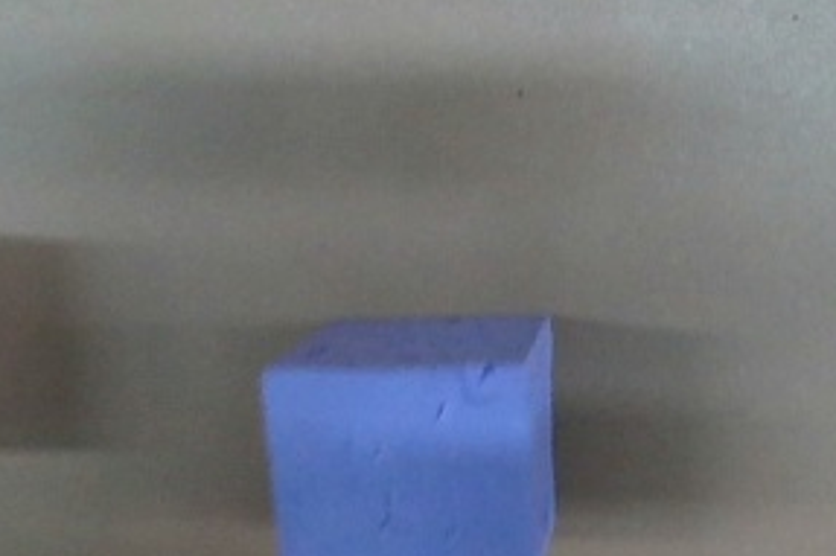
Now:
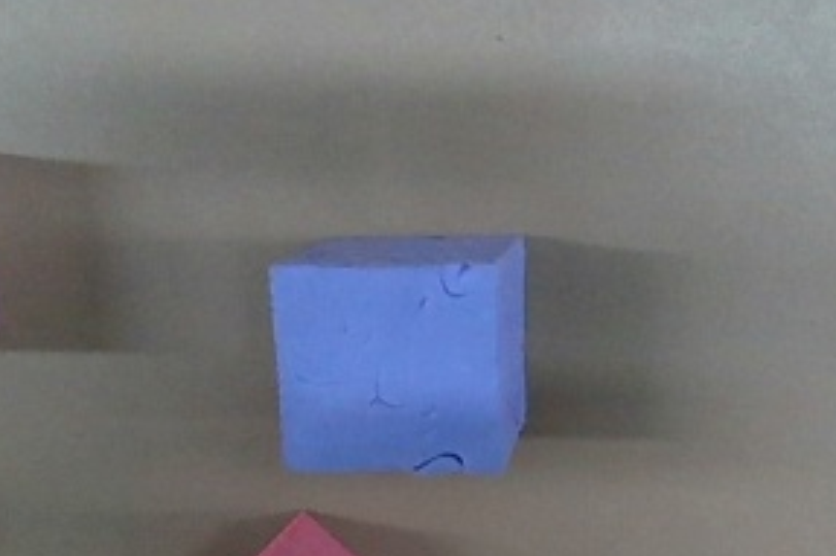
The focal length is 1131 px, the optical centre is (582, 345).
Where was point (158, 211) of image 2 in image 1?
[135, 292]
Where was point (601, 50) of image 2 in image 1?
[637, 105]
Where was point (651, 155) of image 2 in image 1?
[694, 222]
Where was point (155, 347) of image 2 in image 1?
[135, 444]
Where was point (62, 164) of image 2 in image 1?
[25, 241]
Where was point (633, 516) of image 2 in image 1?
out of view
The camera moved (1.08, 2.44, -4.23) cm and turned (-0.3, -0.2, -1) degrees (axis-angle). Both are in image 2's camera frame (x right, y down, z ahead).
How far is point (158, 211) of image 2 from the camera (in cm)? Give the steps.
Match in image 1: (135, 292)
Lens distortion: small
Without the rotation = (135, 292) rotated by (0.3, 0.2, 1) degrees = (140, 278)
Parallax in y = 278 - 211 = 67 px
Pixels from centre = 278 - 345 = -67 px
Depth = (focal length · move down - pixels from centre · move ahead) / parallax = (1131 · 2.44 - (-67) · (-4.23)) / 67 = (2759.64 - 283.41) / 67 = 2476.23 / 67 = 37.0 cm
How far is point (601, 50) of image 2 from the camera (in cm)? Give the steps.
Match in image 1: (637, 105)
Lens distortion: small
Without the rotation = (637, 105) rotated by (0.3, 0.2, 1) degrees = (645, 100)
Parallax in y = 100 - 50 = 50 px
Pixels from centre = 100 - 345 = -245 px
Depth = (focal length · move down - pixels from centre · move ahead) / parallax = (1131 · 2.44 - (-245) · (-4.23)) / 50 = (2759.64 - 1036.35) / 50 = 1723.29 / 50 = 34.5 cm
